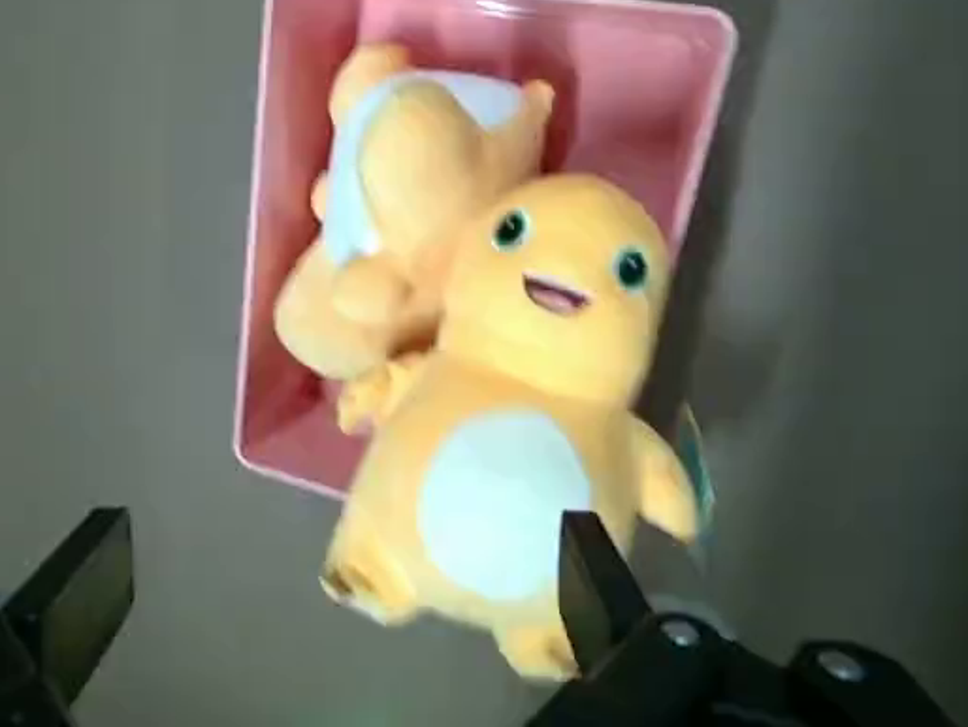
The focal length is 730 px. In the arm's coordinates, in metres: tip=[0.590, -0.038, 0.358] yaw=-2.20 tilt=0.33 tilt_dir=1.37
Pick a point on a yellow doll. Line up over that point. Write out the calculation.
Yellow doll: pixel (505, 430)
Going straight down, the gripper lands at: (508, 285)
Offset right in the image ≈ 0.004 m
Offset up in the image ≈ -0.061 m
Image right, in the arm's axes = (cos(yaw), sin(yaw)) = (cos(-2.20), sin(-2.20)) = (-0.589, -0.808)
Image up, in the arm's axes = (-sin(yaw), cos(yaw)) = (0.808, -0.589)
Move = offset right × image right + offset up × image up = 0.004 × (-0.589, -0.808) + (-0.061) × (0.808, -0.589) = (-0.052, 0.033) m
Goal = tip + move = (0.590, -0.038) + (-0.052, 0.033) = (0.538, -0.005) m
Length of the move = √((-0.052)² + 0.033²) = 0.062 m
Lined up before moving (within 0.02 m)? 0.062 ≥ 0.02, so no
